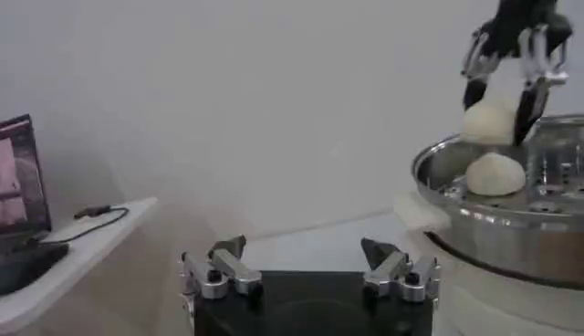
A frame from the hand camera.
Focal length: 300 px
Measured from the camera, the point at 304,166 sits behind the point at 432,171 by 284 millimetres.
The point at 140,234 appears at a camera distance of 878 millimetres.
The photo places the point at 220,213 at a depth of 818 millimetres.
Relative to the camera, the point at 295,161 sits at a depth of 738 millimetres.
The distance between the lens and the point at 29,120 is 674 millimetres.
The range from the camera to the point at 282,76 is 672 millimetres.
